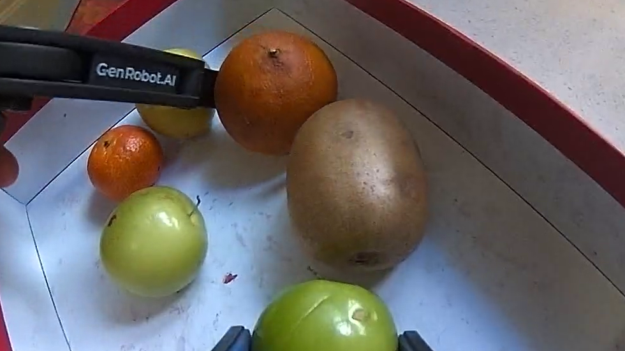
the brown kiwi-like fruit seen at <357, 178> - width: 0.052 meters
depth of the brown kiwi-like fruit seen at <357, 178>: 0.161 meters
